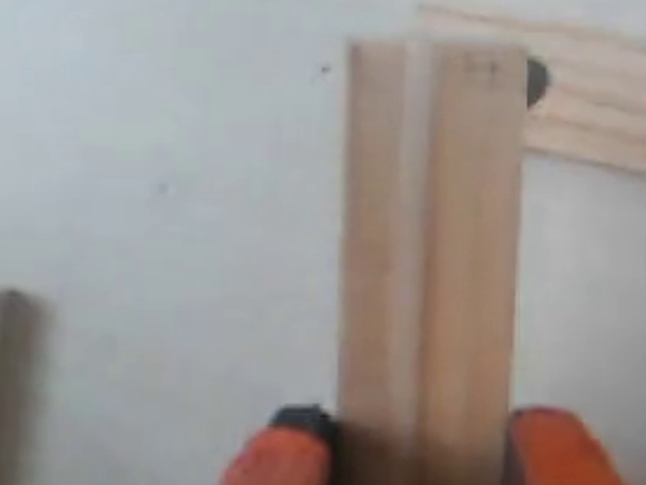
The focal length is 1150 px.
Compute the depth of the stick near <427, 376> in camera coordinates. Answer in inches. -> approx. 4 inches
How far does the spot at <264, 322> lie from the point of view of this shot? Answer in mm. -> approx. 165 millimetres
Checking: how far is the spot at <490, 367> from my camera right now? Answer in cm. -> approx. 10 centimetres
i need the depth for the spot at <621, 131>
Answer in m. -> approx. 0.15 metres
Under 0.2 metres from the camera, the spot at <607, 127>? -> yep
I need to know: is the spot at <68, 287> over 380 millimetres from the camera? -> nope
